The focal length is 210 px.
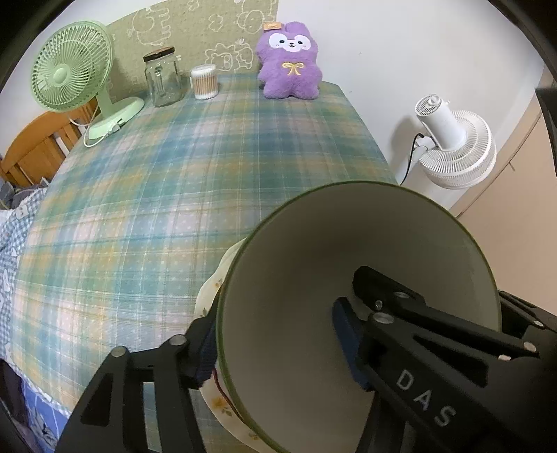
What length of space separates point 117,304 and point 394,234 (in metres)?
0.261

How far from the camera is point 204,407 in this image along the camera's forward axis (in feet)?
0.465

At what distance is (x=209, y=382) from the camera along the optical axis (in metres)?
0.121

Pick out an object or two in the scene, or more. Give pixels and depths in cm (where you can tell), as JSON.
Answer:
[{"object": "glass jar", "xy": [163, 78]}, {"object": "green desk fan", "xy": [75, 82]}, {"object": "purple plush toy", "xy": [289, 66], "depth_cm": 32.4}, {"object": "plaid tablecloth", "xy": [174, 181], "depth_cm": 25.6}]

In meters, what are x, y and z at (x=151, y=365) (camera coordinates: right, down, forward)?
(-0.050, 0.047, 0.061)

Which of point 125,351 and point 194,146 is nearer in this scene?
point 125,351

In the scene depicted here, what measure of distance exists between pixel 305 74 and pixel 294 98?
0.208ft

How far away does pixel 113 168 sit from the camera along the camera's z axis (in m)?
0.268

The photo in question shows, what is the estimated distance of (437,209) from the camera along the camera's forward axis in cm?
8.7

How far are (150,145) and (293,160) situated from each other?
0.252 metres

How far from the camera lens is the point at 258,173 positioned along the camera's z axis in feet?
0.876

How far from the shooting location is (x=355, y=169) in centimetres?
28.6

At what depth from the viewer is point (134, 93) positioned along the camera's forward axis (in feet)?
1.313

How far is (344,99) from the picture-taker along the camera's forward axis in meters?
0.406

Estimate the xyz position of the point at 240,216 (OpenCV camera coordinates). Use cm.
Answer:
(-4.6, -2.9, 23.5)

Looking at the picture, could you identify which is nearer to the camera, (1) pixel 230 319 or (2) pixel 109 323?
(1) pixel 230 319

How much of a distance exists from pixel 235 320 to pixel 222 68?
0.608m

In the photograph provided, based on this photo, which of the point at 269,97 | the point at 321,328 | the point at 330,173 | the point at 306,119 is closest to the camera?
the point at 321,328
